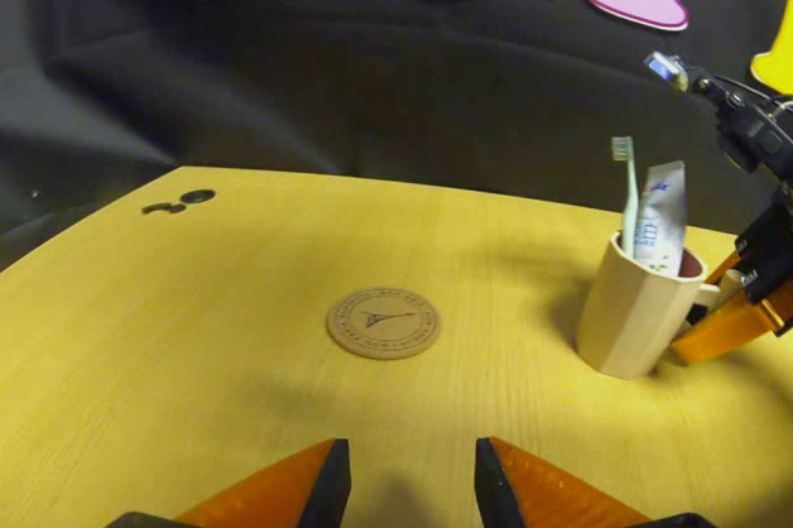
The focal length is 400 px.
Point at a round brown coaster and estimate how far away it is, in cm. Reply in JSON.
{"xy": [380, 318], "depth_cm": 32.3}
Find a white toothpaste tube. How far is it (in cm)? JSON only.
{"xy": [661, 221], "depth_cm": 26.2}
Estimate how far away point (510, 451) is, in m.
0.130
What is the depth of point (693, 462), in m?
0.202
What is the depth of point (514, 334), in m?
0.320
